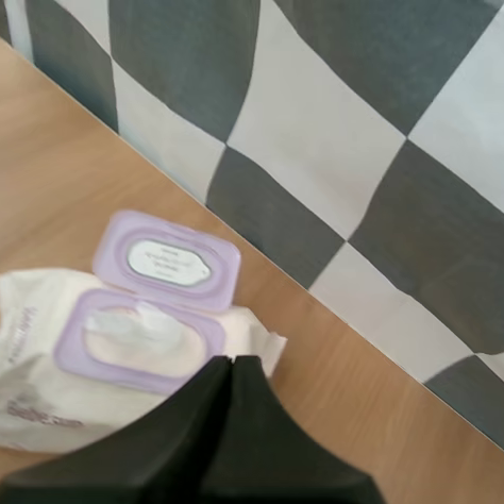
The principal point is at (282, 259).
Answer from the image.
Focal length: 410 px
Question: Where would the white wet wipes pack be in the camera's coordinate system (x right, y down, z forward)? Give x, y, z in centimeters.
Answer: [-16.4, 9.1, 25.7]

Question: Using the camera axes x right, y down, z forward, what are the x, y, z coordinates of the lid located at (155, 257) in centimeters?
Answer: [-10.4, -0.1, 34.0]

